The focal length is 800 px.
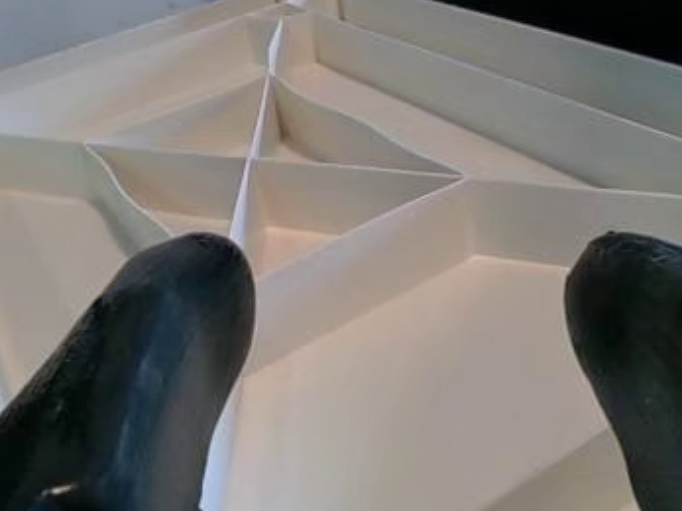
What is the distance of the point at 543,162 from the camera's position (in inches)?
13.36

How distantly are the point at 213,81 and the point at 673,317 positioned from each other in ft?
1.373

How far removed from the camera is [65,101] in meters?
0.457

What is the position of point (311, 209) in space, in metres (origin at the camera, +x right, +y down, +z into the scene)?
(-0.011, -0.019, 0.314)

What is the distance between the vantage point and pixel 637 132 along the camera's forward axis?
0.300 m

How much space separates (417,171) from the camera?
319 mm

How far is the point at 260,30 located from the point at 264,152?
14.8cm

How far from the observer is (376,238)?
0.891 feet

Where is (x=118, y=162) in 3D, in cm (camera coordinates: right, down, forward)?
(-10.0, -4.2, 35.8)

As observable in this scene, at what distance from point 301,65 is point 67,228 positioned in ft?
0.706

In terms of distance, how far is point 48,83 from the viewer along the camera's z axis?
468 mm

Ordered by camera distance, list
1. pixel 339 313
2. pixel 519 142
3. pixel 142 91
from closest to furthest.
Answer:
pixel 339 313 < pixel 519 142 < pixel 142 91

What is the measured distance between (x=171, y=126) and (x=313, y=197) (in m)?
0.120

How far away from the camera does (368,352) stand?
253 mm

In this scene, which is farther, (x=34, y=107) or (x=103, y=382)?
(x=34, y=107)

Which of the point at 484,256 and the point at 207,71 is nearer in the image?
the point at 484,256

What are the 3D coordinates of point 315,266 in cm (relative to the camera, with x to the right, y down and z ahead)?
(-0.8, 0.3, 26.4)

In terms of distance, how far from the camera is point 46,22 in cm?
65.2

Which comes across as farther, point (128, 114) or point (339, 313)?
point (128, 114)

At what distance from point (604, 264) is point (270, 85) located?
1.065 feet

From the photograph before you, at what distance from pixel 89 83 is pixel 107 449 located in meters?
0.440

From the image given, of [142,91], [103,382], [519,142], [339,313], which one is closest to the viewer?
[103,382]

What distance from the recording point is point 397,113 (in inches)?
16.45
